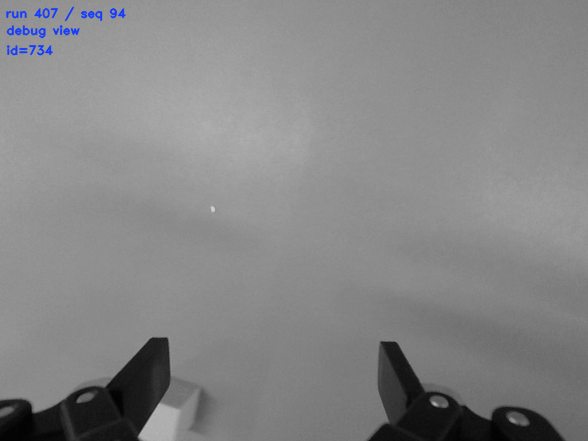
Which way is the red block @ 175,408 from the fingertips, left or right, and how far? left by 14.4 cm
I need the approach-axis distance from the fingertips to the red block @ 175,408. about 26.7 cm
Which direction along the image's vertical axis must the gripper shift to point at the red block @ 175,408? down
